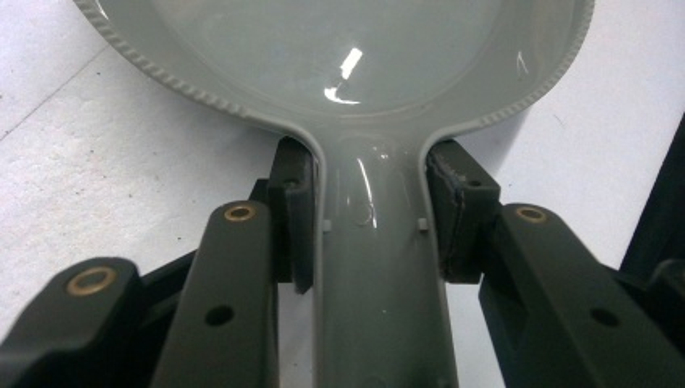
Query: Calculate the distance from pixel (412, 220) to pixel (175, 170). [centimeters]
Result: 7.7 cm
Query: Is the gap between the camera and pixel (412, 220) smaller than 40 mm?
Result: nope
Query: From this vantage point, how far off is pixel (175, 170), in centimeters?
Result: 11.4 cm
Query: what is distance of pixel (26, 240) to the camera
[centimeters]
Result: 10.2 cm
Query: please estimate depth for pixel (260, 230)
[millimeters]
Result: 71 mm
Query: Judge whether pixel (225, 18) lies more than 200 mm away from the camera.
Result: nope
